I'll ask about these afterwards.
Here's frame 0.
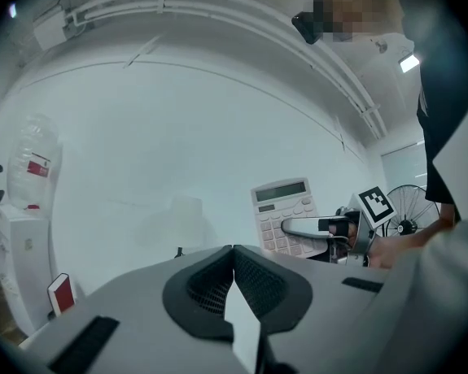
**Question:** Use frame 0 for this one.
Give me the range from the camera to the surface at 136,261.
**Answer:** 42.6 cm

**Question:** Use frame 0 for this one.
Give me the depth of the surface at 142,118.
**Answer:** 55.8 cm

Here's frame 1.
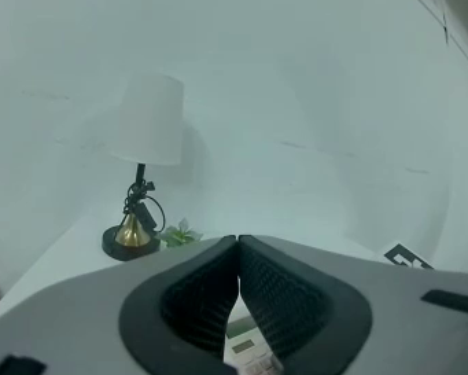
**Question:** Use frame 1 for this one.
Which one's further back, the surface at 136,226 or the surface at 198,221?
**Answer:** The surface at 198,221

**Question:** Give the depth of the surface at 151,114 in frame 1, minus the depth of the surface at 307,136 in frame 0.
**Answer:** -67.8 cm

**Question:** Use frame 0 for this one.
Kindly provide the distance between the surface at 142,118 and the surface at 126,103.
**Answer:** 19.5 cm

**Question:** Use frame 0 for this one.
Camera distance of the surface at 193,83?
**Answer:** 72.0 cm

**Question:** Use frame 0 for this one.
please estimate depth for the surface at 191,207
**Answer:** 42.3 cm

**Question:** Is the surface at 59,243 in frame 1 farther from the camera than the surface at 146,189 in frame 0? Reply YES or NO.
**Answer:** NO

